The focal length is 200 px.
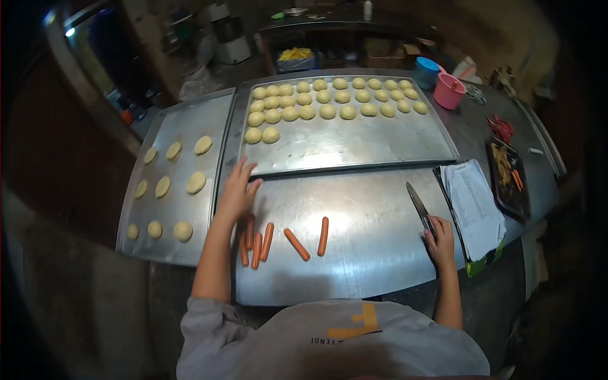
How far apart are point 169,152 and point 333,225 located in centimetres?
65.7

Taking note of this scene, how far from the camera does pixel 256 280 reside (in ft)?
1.375

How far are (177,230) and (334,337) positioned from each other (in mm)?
464

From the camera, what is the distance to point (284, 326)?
22.6 cm

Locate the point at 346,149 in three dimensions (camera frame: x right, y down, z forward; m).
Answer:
(0.139, -0.106, 0.558)

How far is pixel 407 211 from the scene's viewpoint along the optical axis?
17.70 inches

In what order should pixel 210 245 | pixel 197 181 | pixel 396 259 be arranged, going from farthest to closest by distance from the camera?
pixel 197 181
pixel 396 259
pixel 210 245

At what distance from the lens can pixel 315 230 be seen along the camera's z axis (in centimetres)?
45.7

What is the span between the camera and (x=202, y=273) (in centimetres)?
31.7

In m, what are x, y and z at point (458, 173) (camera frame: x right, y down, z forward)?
(0.496, -0.037, 0.458)

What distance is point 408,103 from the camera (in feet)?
1.994

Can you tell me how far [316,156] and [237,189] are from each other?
268 millimetres

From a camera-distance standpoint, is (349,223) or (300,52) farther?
(300,52)

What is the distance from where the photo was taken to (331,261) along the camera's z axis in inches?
16.67

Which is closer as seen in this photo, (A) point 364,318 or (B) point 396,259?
(A) point 364,318

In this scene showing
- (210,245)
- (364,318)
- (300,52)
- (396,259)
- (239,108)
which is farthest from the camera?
(300,52)

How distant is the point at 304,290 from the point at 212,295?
0.203 m

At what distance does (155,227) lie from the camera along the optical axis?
18.88 inches

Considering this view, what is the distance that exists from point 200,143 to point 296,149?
0.339 m

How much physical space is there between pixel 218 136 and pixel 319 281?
0.554 meters

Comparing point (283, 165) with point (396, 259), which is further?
point (283, 165)

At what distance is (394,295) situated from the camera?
1.097m

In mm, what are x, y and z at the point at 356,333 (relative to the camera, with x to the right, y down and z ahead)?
(79, 200, 200)
